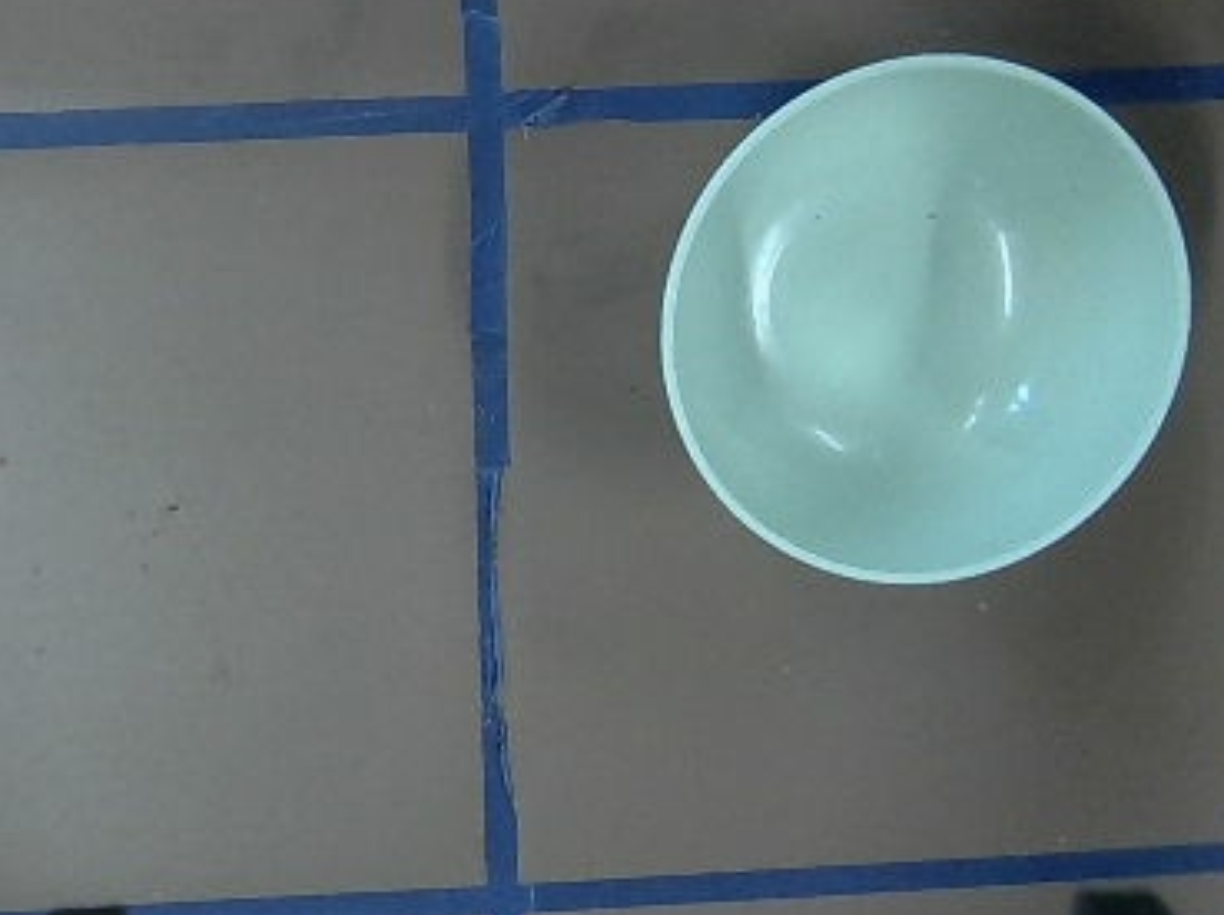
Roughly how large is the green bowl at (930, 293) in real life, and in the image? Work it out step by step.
Real span ≈ 13.4 cm
Edge pixels: (665, 319), (1189, 319)
Span in the image = 1189 − 665 = 524 px
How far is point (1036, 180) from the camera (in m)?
0.42
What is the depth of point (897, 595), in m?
0.47
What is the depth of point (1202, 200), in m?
0.45
